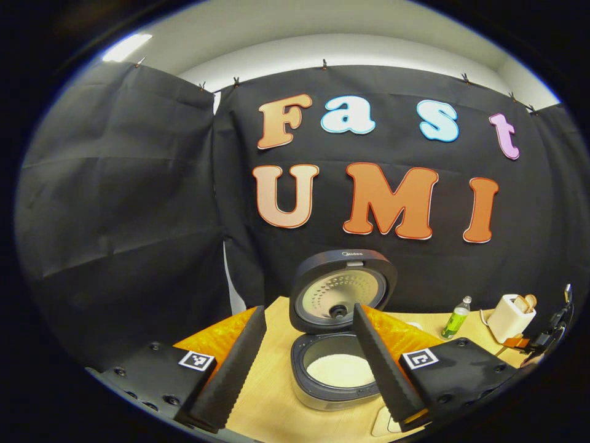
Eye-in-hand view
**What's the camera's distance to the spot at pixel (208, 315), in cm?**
around 91.9cm

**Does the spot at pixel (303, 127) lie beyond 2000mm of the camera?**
no

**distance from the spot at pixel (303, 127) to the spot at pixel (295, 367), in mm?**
around 975mm

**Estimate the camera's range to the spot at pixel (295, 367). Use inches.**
around 11.8in

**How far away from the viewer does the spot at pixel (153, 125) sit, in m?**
around 0.628m

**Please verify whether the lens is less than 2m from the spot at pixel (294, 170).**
yes

